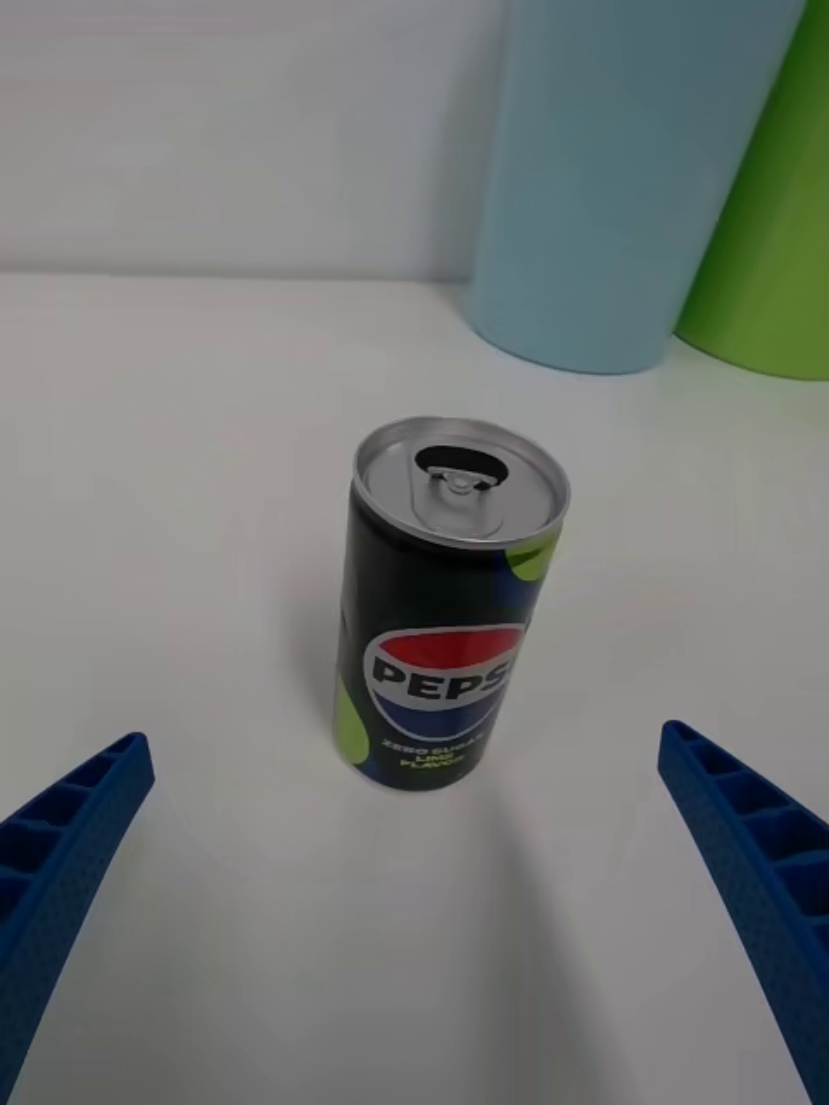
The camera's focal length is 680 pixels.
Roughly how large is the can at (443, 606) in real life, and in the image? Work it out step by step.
True size ≈ 10.7 cm
Edges: (419, 790), (469, 420)
Size in the image = √((469 - 419)² + (790 - 420)²) = 373 px
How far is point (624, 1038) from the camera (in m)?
0.155
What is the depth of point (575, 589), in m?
0.280
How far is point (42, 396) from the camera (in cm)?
36.2
